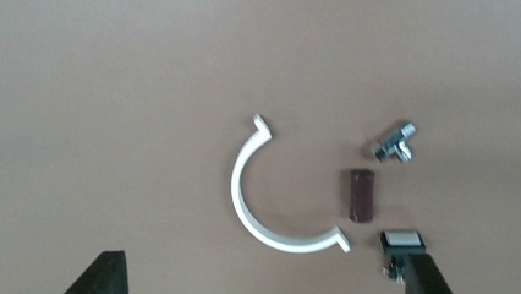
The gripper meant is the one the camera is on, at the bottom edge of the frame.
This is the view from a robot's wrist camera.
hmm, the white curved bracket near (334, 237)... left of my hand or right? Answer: right
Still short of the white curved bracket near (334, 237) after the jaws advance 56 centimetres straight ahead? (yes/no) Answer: no
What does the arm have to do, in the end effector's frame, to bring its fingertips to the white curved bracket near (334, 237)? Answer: right: 5.7 centimetres / down: 14.5 centimetres / forward: 41.7 centimetres
